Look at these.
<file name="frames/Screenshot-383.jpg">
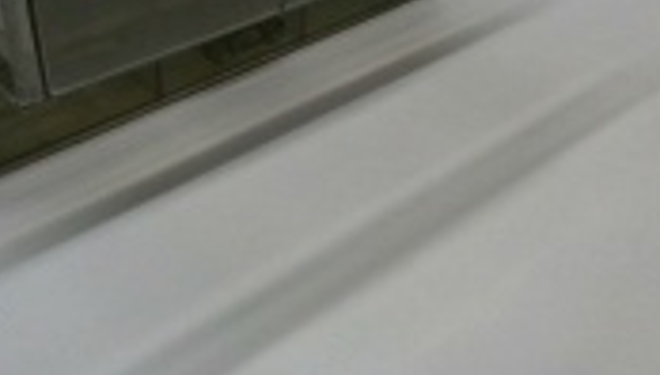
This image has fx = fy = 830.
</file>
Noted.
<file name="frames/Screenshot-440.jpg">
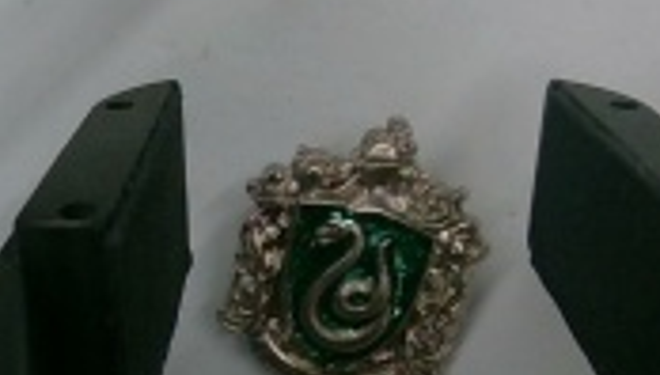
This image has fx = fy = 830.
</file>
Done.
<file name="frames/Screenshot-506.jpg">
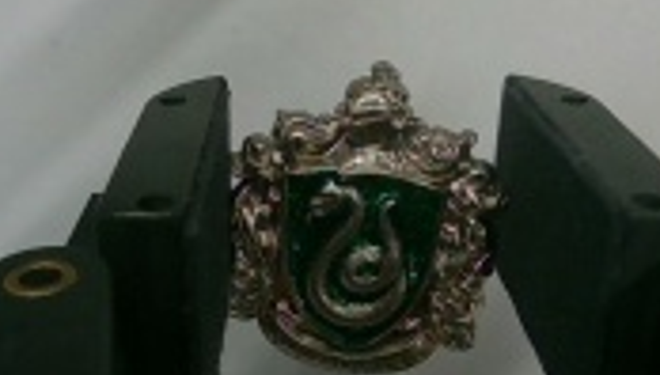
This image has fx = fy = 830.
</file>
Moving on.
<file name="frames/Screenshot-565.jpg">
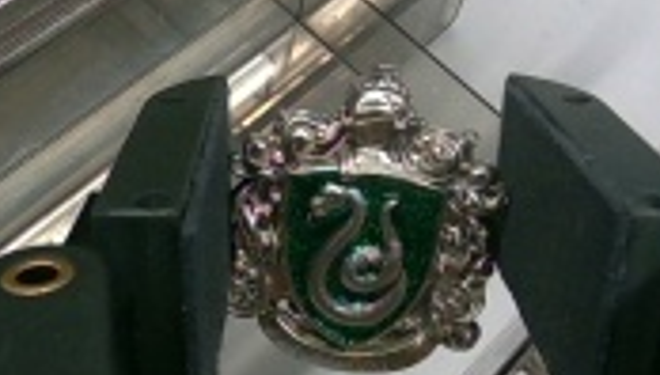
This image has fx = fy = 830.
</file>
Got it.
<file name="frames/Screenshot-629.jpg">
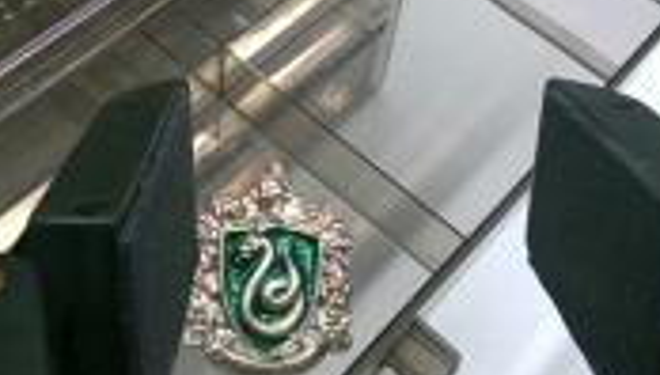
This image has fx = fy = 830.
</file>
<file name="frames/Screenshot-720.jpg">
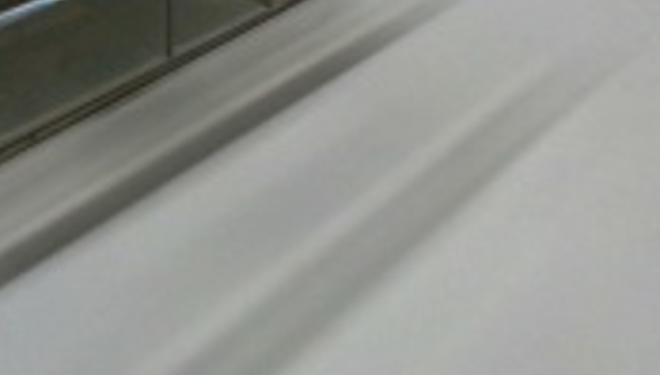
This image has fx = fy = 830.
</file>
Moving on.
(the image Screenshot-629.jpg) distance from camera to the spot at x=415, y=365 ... 14 centimeters
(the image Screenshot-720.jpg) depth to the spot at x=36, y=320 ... 22 centimeters
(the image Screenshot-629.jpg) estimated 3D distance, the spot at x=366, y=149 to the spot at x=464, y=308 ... 6 centimeters
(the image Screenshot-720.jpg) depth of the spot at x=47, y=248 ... 24 centimeters
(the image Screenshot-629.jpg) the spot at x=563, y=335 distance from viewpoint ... 24 centimeters
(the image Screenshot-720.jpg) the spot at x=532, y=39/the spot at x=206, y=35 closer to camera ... The spot at x=206, y=35
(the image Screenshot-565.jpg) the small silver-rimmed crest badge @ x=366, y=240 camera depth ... 11 centimeters
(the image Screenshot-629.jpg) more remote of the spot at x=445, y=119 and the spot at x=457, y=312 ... The spot at x=445, y=119
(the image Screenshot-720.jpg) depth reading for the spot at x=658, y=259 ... 25 centimeters
